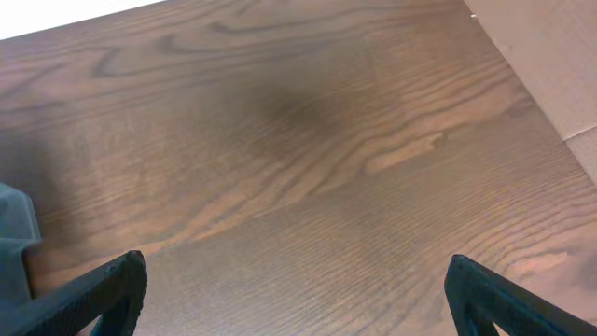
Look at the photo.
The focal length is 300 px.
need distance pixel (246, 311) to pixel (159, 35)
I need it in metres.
roughly 0.391 metres
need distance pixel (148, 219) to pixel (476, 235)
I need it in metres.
roughly 0.391 metres
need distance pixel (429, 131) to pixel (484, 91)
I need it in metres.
roughly 0.114 metres
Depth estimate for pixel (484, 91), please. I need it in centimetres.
It's roughly 43.5 centimetres from the lens.
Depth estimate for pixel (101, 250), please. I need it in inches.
13.3 inches, roughly.
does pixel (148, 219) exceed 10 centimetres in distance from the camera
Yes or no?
yes
